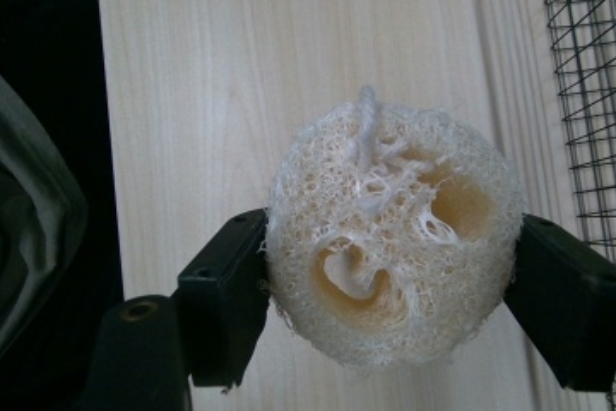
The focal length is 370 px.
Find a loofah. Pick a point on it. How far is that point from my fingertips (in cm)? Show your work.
Where the fingertips would meet: at (379, 227), depth ≈ 11.2 cm
Loofah: at (394, 213), depth ≈ 6.7 cm
Ahead = object depth − fingertip depth = 6.7 − 11.2 = -4.5 cm
Right of the fingertips ≈ -0.1 cm
Down from the fingertips ≈ -0.5 cm
Straight-line distance = √(ahead² + right² + down²) = √((-4.5)² + (-0.1)² + (-0.5)²) = 4.5 cm
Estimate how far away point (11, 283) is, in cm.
27.2
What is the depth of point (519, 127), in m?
0.201
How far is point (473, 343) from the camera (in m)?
0.195
